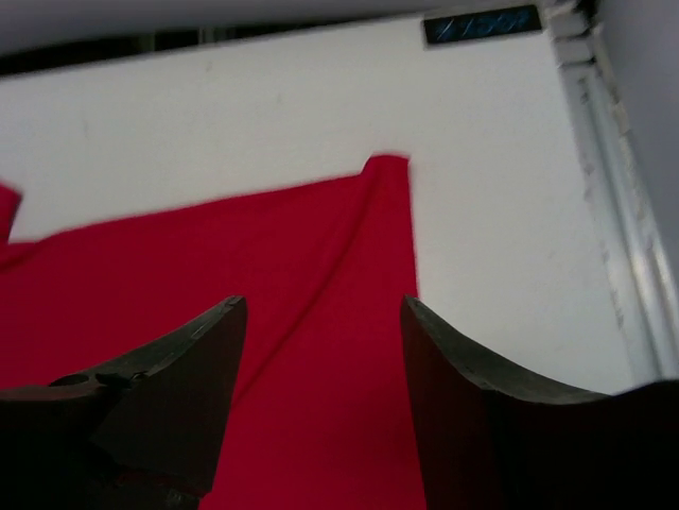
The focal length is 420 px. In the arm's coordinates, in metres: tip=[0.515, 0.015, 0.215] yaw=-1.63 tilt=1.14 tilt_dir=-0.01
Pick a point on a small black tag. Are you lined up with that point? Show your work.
Small black tag: pixel (512, 20)
Where the gripper would land, going straight down: (357, 341)
Offset right in the image: about 0.148 m
Offset up in the image: about 0.300 m
Image right, in the arm's axes = (cos(yaw), sin(yaw)) = (cos(-1.63), sin(-1.63)) = (-0.059, -0.998)
Image up, in the arm's axes = (-sin(yaw), cos(yaw)) = (0.998, -0.059)
Move = offset right * image right + offset up * image up = 0.148 * (-0.059, -0.998) + 0.300 * (0.998, -0.059) = (0.291, -0.165) m
Target = tip + move = (0.515, 0.015) + (0.291, -0.165) = (0.806, -0.150) m
Length of the move = sqrt(0.291^2 + (-0.165)^2) = 0.335 m
Lined up (within 0.02 m)? 0.335 >= 0.02, so no
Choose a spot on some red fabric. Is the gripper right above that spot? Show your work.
Red fabric: pixel (319, 257)
Where the gripper would land, going straight down: (357, 341)
Offset right in the image: about -0.031 m
Offset up in the image: about 0.069 m
Image right, in the arm's axes = (cos(yaw), sin(yaw)) = (cos(-1.63), sin(-1.63)) = (-0.059, -0.998)
Image up, in the arm's axes = (-sin(yaw), cos(yaw)) = (0.998, -0.059)
Move = offset right * image right + offset up * image up = -0.031 * (-0.059, -0.998) + 0.069 * (0.998, -0.059) = (0.071, 0.027) m
Target = tip + move = (0.515, 0.015) + (0.071, 0.027) = (0.586, 0.042) m
Length of the move = sqrt(0.071^2 + 0.027^2) = 0.076 m
Lined up (within 0.02 m)? 0.076 >= 0.02, so no
